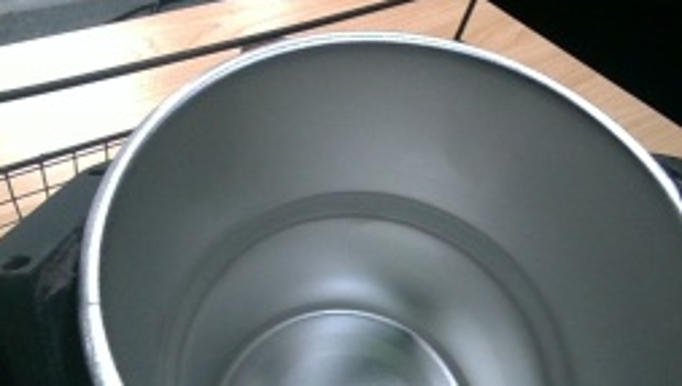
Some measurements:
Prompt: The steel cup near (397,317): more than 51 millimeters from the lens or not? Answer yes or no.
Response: Yes

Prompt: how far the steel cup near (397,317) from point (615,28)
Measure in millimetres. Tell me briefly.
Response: Close to 1191 millimeters.

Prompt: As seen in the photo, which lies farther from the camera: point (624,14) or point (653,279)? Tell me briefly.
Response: Point (624,14) is further.

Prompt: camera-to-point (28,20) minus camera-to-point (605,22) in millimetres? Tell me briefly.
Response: Estimated 316 millimeters.

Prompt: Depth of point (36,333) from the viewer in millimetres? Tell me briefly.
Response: The depth is 67 millimeters.

